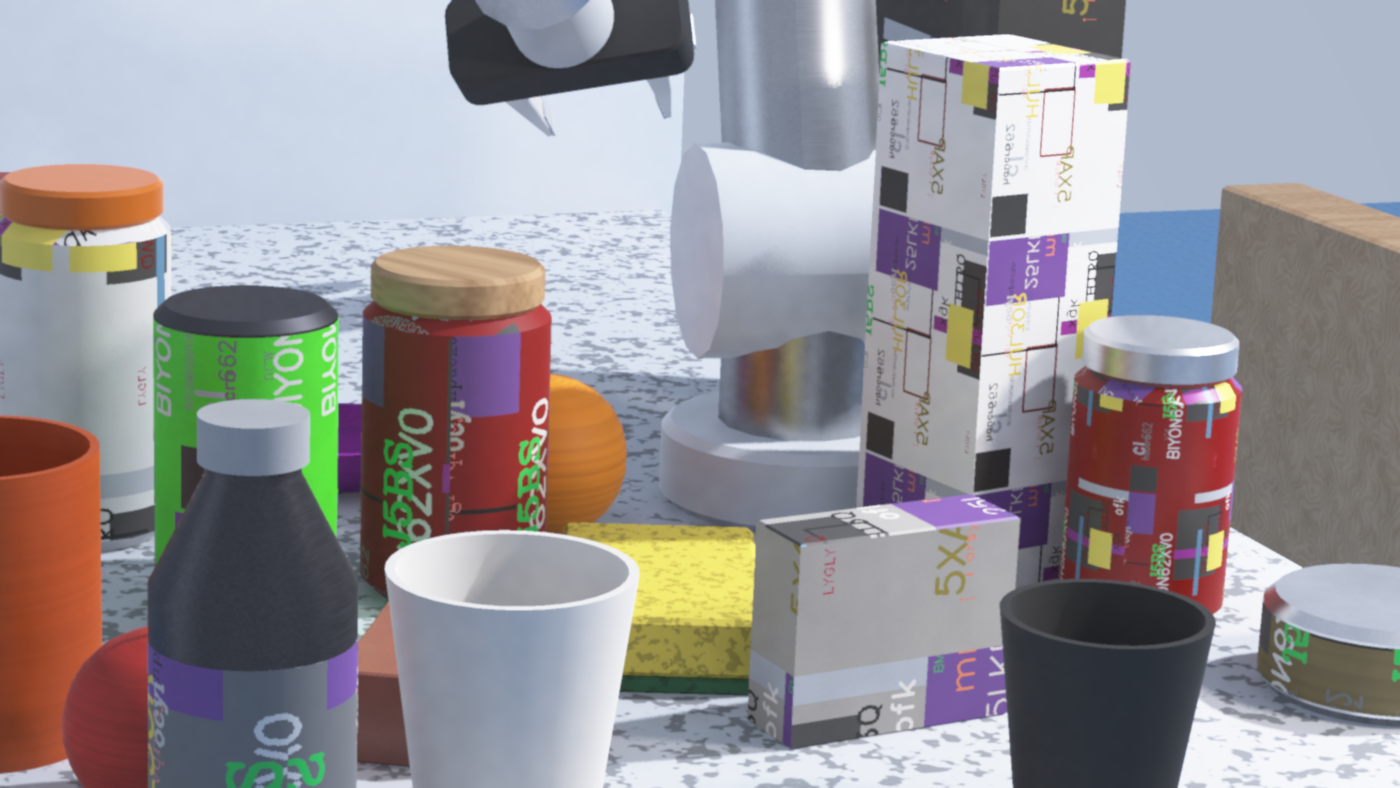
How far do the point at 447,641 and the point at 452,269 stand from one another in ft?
0.878

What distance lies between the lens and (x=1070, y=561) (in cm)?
114.3

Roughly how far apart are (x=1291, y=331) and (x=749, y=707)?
2.133 m

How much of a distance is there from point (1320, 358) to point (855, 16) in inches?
73.48

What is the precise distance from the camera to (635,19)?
4.885 feet

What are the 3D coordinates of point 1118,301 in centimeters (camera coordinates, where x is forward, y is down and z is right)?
(554.0, -17.2, 77.8)

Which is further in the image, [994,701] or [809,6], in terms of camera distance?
[809,6]

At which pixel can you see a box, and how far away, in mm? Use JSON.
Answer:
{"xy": [987, 272], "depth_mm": 1125}

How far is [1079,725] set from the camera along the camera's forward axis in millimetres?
898

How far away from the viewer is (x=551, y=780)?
0.888 metres

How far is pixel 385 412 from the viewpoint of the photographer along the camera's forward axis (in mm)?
1110

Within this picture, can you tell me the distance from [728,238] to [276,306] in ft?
0.709

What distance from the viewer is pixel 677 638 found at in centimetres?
104.3

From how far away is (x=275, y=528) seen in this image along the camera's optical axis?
2.596 ft

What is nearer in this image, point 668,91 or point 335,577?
point 335,577

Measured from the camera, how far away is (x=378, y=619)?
1018mm

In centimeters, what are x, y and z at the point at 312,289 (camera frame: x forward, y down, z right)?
(164.0, -5.7, -21.3)

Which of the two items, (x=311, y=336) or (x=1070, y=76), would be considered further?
(x=1070, y=76)
